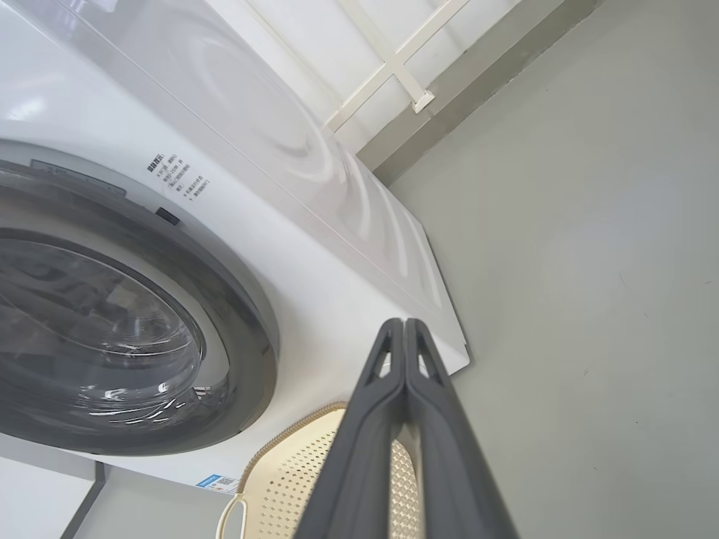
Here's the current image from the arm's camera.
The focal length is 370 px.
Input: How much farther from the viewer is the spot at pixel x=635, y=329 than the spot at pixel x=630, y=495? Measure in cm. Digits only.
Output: 8.0
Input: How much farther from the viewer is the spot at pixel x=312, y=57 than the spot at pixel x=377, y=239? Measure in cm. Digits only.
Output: 49.5
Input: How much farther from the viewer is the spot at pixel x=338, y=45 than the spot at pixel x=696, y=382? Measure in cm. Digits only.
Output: 68.1
